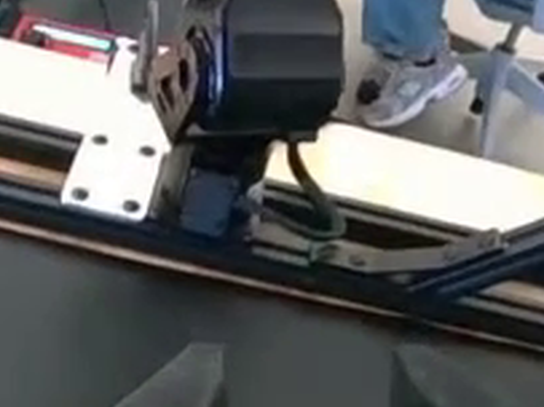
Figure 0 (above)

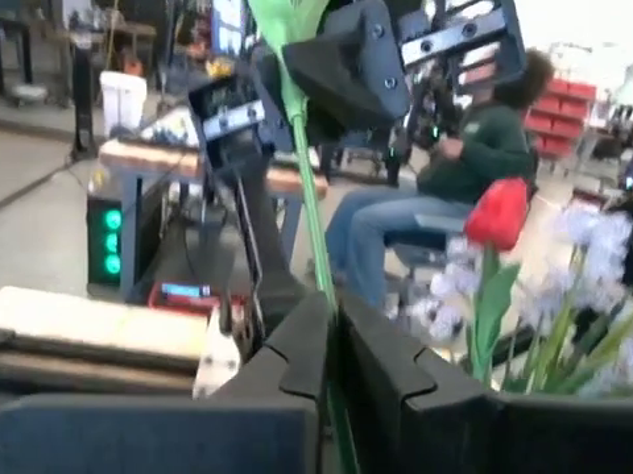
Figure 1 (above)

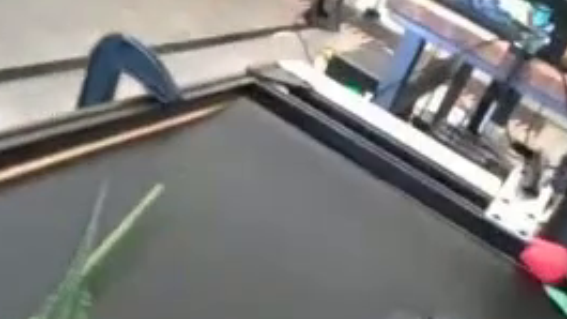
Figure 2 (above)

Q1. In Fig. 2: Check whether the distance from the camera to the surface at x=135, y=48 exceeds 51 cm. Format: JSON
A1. {"value": true}

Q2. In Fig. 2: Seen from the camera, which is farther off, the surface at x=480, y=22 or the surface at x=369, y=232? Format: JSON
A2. {"value": "surface at x=480, y=22"}

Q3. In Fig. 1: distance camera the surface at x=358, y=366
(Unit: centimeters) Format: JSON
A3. {"value_cm": 8.1}

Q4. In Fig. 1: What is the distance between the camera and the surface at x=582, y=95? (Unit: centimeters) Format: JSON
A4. {"value_cm": 490.3}

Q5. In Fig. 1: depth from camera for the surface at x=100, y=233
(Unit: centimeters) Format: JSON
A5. {"value_cm": 192.7}

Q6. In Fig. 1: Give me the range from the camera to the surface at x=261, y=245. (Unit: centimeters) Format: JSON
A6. {"value_cm": 50.4}

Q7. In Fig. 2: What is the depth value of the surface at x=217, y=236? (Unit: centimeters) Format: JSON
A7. {"value_cm": 51.2}

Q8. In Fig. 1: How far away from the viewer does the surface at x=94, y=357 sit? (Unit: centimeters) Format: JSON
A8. {"value_cm": 52.0}

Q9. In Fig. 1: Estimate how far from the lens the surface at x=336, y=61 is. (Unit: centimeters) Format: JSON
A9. {"value_cm": 18.0}

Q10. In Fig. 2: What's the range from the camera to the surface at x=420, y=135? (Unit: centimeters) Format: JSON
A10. {"value_cm": 84.2}

